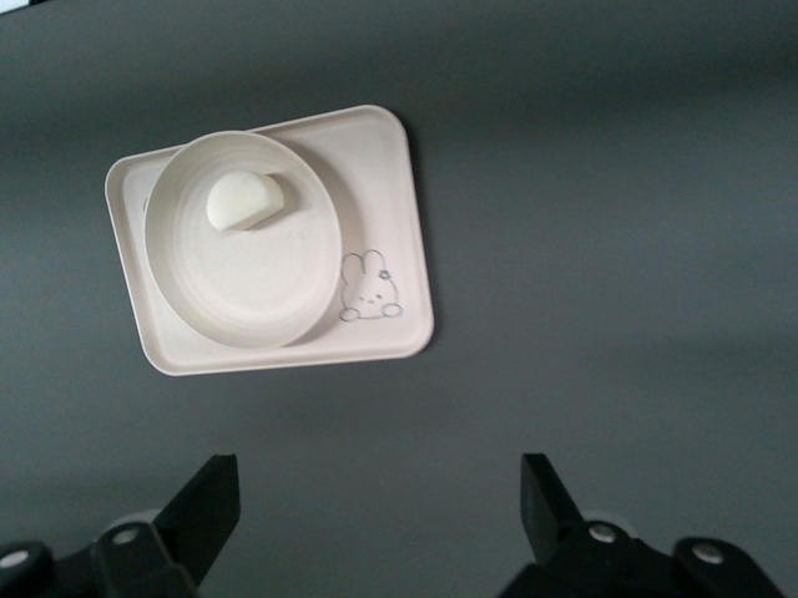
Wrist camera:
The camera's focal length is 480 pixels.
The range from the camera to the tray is 17 inches.
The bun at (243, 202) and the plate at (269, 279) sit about 3 inches from each other.
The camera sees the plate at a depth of 18 inches.
